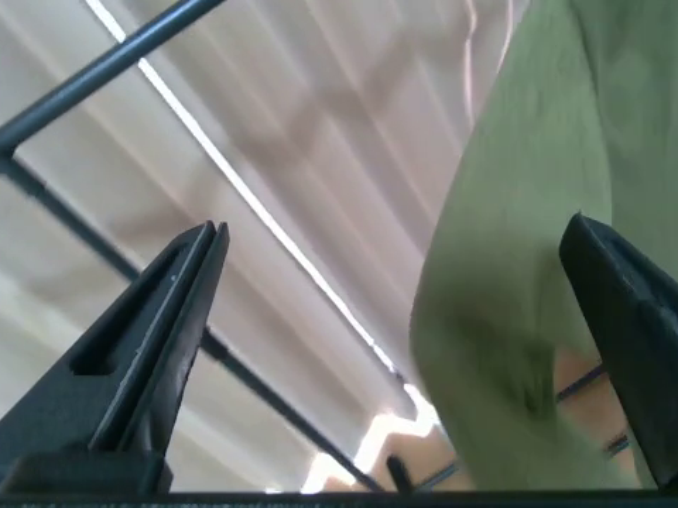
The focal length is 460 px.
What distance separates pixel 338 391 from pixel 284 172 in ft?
1.885

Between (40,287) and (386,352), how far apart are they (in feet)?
2.329

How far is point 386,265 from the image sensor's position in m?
0.974

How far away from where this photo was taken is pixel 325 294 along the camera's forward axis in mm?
967

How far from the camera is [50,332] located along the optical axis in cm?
84.4

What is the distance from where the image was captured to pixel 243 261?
0.882 metres

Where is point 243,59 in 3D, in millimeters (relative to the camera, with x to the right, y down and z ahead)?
(-143, -293, 702)

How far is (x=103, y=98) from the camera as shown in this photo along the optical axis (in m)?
0.689

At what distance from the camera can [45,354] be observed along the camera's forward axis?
0.867 meters

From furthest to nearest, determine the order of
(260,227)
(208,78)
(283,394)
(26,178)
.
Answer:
(283,394)
(260,227)
(208,78)
(26,178)

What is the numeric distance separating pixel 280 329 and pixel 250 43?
55.3 centimetres

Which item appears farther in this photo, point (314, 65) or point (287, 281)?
point (287, 281)

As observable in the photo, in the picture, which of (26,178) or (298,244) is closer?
(26,178)

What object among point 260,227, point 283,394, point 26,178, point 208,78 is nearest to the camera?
point 26,178

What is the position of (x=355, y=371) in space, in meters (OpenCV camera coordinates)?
(0.040, 0.282, 1.106)

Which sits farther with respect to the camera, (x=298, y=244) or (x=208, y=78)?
(x=298, y=244)

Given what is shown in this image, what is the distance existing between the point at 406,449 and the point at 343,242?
677 millimetres

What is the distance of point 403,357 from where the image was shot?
1.123 meters

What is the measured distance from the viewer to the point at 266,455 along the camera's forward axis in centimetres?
115.2

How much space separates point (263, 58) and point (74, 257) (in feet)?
1.485

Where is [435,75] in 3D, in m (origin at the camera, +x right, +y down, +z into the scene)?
(0.166, -0.307, 0.785)

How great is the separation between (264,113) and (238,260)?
0.918ft

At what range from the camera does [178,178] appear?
77.1cm
